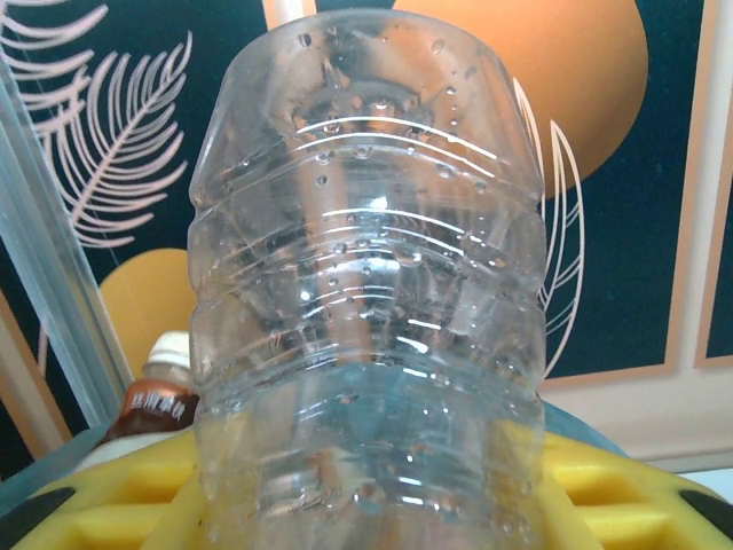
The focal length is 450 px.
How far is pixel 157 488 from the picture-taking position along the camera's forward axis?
2.84 inches

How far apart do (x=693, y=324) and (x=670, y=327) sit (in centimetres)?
2.3

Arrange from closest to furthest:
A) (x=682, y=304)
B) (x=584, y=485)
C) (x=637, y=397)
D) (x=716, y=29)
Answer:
(x=584, y=485) → (x=716, y=29) → (x=682, y=304) → (x=637, y=397)

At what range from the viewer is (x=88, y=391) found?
44.7 centimetres

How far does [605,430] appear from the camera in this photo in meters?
0.510

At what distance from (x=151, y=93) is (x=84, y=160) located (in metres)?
0.089

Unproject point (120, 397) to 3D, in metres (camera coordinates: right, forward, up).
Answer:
(-0.255, 0.470, -0.125)

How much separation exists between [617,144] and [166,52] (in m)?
0.394

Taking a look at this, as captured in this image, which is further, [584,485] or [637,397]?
[637,397]

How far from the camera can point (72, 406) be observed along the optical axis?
0.438 meters

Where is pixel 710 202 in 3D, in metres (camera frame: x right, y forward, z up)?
(0.322, 0.417, 0.070)

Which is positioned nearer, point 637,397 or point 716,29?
point 716,29

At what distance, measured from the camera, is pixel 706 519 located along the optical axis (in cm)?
5.7

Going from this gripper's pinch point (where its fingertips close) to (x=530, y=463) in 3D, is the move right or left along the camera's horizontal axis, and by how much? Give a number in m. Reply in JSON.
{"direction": "right", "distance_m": 0.025}

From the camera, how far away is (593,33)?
0.366 m

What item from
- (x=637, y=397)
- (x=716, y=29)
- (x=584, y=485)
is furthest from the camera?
(x=637, y=397)

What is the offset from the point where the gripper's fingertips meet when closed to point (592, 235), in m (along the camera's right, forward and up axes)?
(0.216, 0.335, 0.074)

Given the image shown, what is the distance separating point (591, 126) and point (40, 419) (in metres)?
0.549

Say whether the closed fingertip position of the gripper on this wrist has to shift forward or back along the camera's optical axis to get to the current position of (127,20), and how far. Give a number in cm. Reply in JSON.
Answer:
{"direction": "forward", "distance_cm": 26.7}

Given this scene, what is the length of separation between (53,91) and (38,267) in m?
0.153

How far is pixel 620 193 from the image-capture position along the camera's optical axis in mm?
414

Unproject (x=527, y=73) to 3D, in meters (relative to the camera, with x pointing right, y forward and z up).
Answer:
(0.137, 0.377, 0.170)

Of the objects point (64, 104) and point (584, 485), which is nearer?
point (584, 485)

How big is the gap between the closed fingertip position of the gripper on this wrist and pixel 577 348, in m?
0.442

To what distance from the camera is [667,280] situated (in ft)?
1.461

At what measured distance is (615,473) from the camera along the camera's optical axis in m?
0.070

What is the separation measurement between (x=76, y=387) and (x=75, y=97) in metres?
0.270
